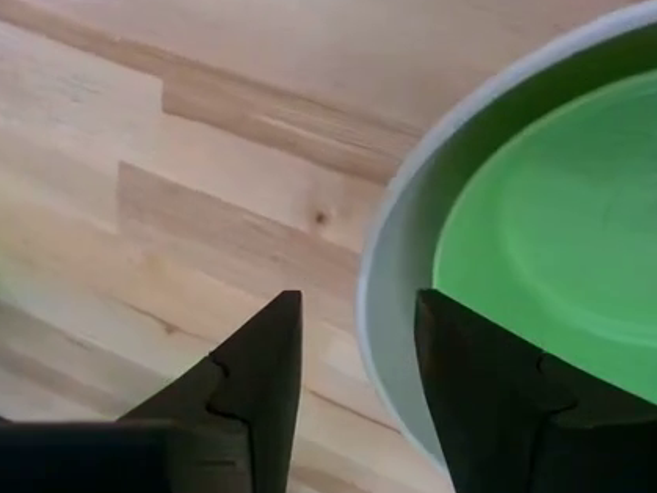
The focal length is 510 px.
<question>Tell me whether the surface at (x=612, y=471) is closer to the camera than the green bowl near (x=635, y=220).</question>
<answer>Yes.</answer>
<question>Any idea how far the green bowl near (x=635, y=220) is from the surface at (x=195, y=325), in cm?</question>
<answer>20.1 cm.</answer>
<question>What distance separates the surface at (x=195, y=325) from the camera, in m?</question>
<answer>0.264 m.</answer>
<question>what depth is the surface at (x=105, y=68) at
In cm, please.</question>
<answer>19.8 cm.</answer>
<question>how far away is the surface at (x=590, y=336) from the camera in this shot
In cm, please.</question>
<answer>18.5 cm.</answer>
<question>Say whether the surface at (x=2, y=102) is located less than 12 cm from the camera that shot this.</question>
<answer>No.</answer>
